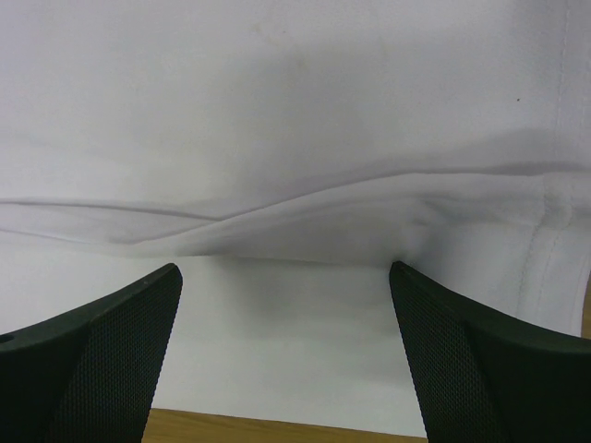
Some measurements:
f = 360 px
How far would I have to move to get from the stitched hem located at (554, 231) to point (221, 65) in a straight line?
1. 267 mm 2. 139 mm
2. 139 mm

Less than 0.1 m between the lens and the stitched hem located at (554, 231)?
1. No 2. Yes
1. No

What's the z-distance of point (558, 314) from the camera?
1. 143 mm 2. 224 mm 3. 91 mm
1. 143 mm

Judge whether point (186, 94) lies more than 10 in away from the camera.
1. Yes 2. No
2. No

